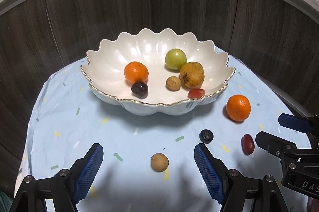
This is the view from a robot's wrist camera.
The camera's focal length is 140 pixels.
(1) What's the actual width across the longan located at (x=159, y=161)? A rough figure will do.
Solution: Close to 2 cm.
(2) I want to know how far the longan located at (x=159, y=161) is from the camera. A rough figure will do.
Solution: Close to 15 cm.
